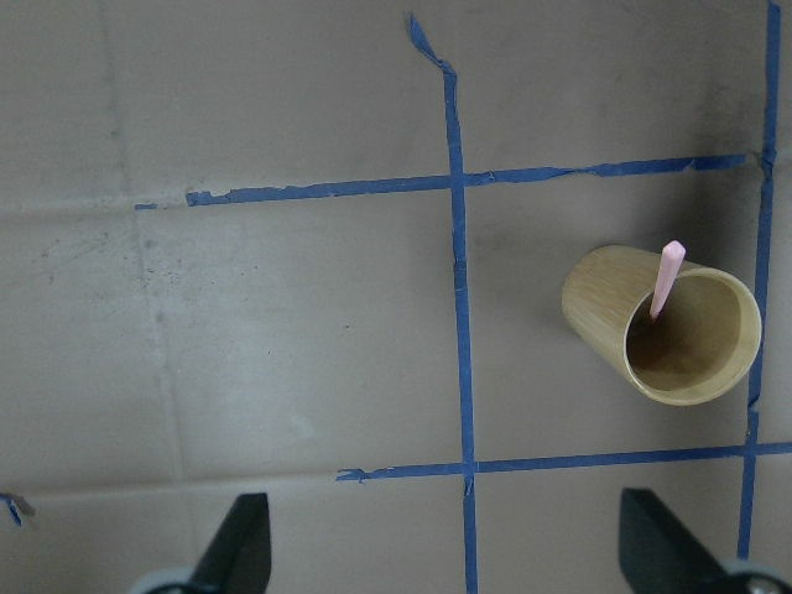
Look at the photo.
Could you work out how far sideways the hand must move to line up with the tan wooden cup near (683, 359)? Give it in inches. 7.0 right
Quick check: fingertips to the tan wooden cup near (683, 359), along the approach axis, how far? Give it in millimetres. 224
